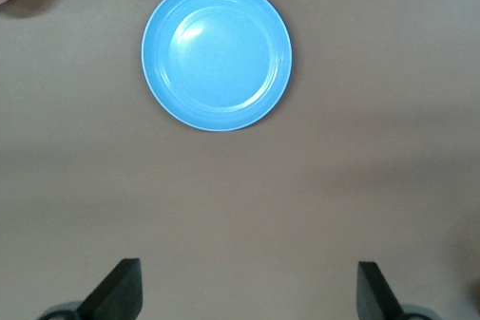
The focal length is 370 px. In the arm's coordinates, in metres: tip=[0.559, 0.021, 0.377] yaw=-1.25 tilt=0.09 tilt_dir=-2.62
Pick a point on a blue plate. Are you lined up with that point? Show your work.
Blue plate: at (216, 45)
Spot straight below the gripper: (262, 125)
Gap right in the picture ≈ -0.061 m
Gap up in the picture ≈ 0.114 m
Picture right, in the arm's axes = (cos(yaw), sin(yaw)) = (cos(-1.25), sin(-1.25)) = (0.315, -0.949)
Picture up, in the arm's axes = (-sin(yaw), cos(yaw)) = (0.949, 0.315)
Move = gap right * picture right + gap up * picture up = -0.061 * (0.315, -0.949) + 0.114 * (0.949, 0.315) = (0.089, 0.094) m
Goal = tip + move = (0.559, 0.021) + (0.089, 0.094) = (0.648, 0.115) m
Length of the move = sqrt(0.089^2 + 0.094^2) = 0.129 m
Lined up (within 0.02 m)? 0.129 >= 0.02, so no
